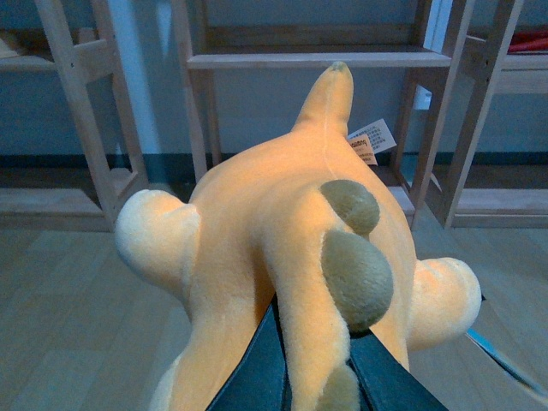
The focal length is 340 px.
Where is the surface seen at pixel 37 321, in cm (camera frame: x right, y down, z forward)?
(-54.4, 25.9, 77.6)

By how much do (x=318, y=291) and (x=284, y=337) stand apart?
1.1 centimetres

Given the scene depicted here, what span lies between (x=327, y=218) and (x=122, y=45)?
1224 mm

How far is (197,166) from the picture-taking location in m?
1.003

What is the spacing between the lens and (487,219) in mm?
1013

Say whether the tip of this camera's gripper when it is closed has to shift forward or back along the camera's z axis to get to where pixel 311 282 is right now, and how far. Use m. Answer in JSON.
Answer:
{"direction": "back", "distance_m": 0.030}

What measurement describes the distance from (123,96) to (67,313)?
2.244 ft

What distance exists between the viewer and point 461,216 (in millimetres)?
1014

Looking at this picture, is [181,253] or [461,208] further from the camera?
[461,208]

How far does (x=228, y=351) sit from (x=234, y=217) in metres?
0.047

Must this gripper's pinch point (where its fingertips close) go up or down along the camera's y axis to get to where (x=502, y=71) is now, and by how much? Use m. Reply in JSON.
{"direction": "up", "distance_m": 0.366}

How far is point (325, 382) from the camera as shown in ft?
0.204

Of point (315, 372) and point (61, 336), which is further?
point (61, 336)

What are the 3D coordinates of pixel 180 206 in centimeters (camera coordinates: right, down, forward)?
(-4.6, -0.1, 16.9)

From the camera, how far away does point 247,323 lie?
4.28 inches

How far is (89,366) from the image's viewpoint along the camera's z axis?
2.253 feet

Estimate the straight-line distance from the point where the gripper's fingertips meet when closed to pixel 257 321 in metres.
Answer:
0.019

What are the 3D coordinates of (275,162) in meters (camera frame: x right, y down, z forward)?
(0.001, -0.022, 0.162)

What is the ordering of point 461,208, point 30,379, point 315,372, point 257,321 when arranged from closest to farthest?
point 315,372 < point 257,321 < point 30,379 < point 461,208

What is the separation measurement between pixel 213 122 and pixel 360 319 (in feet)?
3.900

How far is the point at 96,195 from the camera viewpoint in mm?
1134

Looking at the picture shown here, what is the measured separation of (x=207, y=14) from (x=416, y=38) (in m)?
0.656

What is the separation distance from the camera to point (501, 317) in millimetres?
768

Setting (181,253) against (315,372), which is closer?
(315,372)

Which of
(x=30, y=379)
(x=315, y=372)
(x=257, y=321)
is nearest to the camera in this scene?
(x=315, y=372)

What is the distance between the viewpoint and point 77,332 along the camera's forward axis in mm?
754

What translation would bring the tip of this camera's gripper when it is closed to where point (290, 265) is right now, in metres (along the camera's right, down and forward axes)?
(-0.004, -0.010, -0.027)
